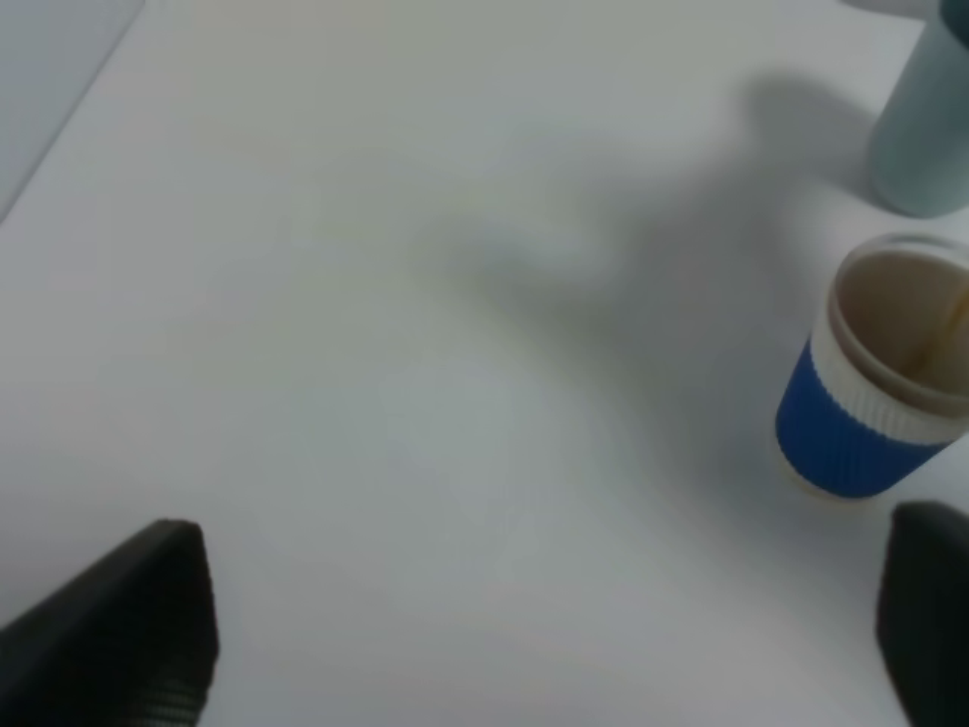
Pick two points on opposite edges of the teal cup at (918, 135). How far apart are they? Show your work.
True span ≈ 10.1 cm
Opposite edges: (918, 40), (918, 217)
Apparent span = 217 − 40 = 177 px
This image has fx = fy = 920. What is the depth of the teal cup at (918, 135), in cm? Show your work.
Depth = focal length × true span / apparent span = 920 × 10.1 / 177 = 52.5 cm
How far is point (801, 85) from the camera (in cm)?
60.8
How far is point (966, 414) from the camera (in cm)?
34.7
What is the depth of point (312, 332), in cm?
48.8
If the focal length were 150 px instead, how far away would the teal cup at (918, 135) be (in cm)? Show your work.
Depth = focal length × true span / apparent span = 150 × 10.1 / 177 = 8.6 cm
